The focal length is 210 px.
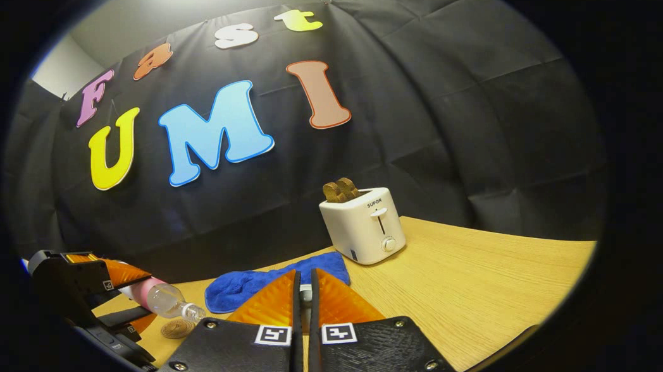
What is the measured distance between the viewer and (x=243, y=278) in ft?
1.075

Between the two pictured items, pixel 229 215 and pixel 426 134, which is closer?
pixel 229 215

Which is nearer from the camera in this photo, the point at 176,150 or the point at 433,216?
the point at 176,150

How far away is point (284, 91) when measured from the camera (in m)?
0.524

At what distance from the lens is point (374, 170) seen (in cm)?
58.0

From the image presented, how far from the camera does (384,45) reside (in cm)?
52.4

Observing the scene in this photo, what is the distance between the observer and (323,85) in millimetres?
565

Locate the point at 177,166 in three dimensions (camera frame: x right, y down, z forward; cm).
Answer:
(-39.5, -5.8, 41.2)

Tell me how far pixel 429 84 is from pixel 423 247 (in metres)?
0.478

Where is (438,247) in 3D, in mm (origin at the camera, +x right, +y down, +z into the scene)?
(187, 117, 299)

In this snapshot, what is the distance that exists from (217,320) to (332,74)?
71.8 cm

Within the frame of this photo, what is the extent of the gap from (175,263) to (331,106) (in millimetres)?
692

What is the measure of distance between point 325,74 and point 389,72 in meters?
0.213

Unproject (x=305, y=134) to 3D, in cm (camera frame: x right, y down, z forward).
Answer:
(-6.7, -15.9, 52.6)

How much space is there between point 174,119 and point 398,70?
701 millimetres

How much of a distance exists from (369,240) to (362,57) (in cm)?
69.2

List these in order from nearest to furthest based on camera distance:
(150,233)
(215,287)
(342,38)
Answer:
1. (215,287)
2. (150,233)
3. (342,38)

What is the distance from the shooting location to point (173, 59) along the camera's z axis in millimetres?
435

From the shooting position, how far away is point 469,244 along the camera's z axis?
0.839 ft

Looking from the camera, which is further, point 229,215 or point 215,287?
point 229,215

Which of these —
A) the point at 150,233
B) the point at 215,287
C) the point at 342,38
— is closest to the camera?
the point at 215,287

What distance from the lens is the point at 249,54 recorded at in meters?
0.519

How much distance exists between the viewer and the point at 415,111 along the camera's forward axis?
0.521 m
